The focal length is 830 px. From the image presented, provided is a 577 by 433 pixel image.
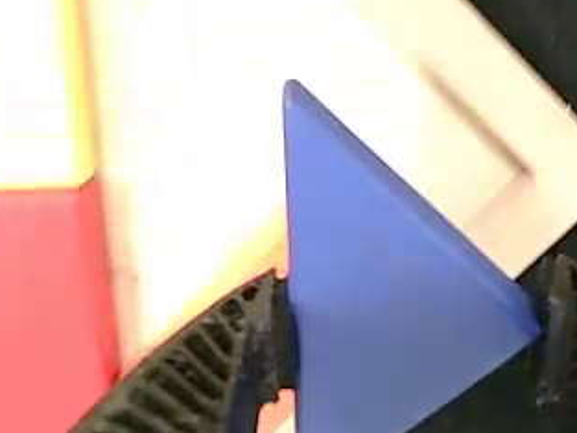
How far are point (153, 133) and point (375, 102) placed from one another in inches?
1.43

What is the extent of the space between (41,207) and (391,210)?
2.37 inches

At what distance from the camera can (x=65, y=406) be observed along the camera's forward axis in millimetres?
156

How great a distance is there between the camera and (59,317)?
0.491 feet

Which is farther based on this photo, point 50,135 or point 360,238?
point 50,135

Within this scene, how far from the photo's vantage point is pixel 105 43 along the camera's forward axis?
0.134 metres

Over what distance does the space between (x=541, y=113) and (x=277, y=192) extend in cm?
4.6

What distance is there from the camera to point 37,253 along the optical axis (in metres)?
0.145

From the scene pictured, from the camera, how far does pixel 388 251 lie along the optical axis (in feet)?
0.387

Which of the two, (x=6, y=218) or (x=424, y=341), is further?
(x=6, y=218)

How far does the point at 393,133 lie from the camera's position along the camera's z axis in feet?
0.450

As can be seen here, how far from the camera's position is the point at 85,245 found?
0.475 ft

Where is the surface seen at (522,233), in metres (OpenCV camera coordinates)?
(0.040, 0.003, 0.142)

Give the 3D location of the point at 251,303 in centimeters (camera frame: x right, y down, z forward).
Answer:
(-0.5, 1.2, 12.0)

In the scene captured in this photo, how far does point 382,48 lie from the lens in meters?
0.132

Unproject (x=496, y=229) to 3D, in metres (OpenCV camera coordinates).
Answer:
(0.036, 0.002, 0.142)

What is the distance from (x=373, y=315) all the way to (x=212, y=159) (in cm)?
3.9

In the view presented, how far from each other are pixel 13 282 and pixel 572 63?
100mm

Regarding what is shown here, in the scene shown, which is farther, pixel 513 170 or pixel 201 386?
pixel 513 170

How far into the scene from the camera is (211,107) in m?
0.137
